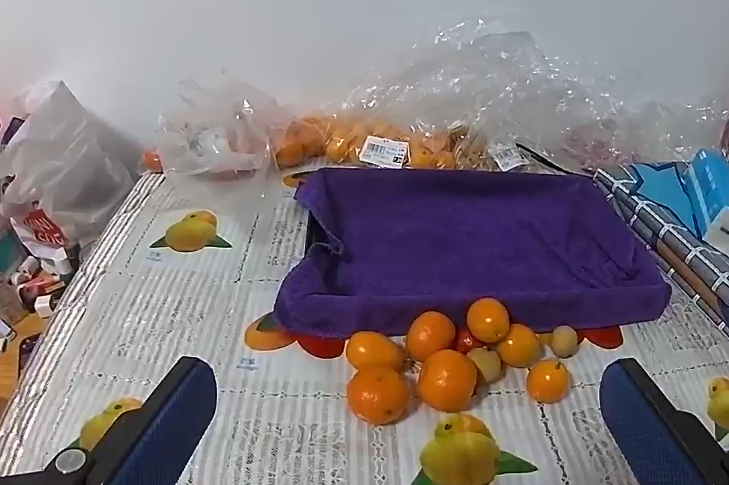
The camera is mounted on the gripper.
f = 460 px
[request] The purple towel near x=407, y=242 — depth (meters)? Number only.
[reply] 0.461
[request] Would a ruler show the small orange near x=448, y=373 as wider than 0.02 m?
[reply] Yes.
